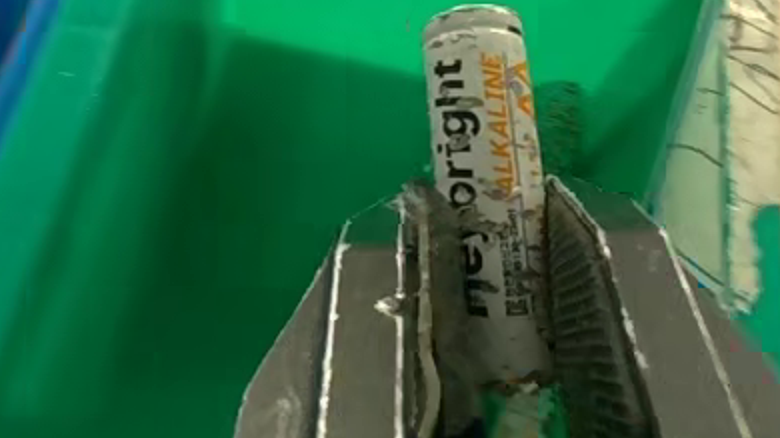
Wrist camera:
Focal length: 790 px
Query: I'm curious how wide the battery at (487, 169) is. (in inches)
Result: 0.4 in
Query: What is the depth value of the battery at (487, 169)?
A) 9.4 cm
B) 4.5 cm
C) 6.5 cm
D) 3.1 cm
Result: A) 9.4 cm
